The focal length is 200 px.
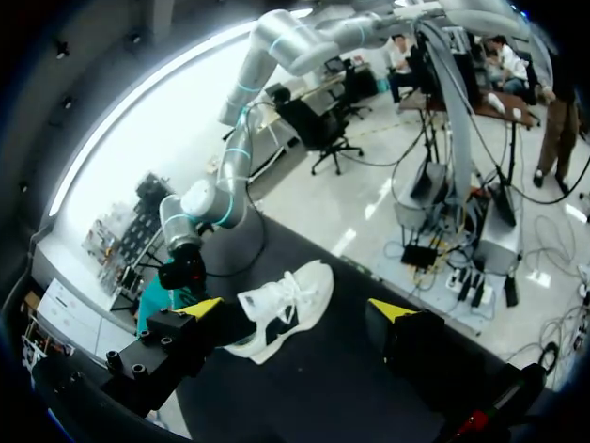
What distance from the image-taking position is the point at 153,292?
682mm

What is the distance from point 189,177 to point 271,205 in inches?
56.69

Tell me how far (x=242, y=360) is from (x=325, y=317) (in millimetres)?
244

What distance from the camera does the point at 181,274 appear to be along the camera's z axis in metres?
0.361

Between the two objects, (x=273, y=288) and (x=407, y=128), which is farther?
(x=407, y=128)

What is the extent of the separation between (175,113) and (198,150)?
0.757 meters

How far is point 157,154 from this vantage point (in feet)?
7.656

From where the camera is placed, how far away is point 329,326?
36.2 centimetres

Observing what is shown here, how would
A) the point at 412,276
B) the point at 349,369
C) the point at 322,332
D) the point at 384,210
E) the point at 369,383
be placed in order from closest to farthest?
the point at 369,383, the point at 349,369, the point at 322,332, the point at 412,276, the point at 384,210

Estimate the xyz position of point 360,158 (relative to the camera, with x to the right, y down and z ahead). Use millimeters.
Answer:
(751, -729, 2127)

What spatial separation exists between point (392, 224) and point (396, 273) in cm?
48.0

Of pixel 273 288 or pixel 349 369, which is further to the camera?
pixel 273 288

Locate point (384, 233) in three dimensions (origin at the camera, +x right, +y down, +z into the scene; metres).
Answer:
(0.647, 0.086, 1.330)

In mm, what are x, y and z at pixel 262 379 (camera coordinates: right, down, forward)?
(-74, 352, 337)

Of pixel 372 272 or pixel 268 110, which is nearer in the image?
pixel 372 272

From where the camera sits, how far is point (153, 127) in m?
2.171

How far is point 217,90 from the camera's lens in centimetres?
249.5

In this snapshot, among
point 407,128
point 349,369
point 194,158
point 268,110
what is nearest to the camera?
point 349,369

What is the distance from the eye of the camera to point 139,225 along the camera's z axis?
2168 millimetres

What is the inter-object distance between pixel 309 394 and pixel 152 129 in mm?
3356

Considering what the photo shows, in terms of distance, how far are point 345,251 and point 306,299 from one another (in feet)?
3.641

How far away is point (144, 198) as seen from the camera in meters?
2.128

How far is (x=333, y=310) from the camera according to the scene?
38.1cm
